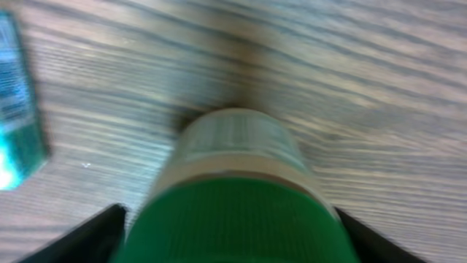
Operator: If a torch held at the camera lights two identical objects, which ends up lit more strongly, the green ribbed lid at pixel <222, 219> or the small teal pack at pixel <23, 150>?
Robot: the green ribbed lid
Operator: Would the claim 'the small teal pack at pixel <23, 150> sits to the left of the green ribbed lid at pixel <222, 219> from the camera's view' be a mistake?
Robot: no
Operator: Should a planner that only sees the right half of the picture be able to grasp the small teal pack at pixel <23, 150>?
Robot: no
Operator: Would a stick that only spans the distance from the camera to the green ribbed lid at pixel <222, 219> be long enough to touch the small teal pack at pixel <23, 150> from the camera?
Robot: no
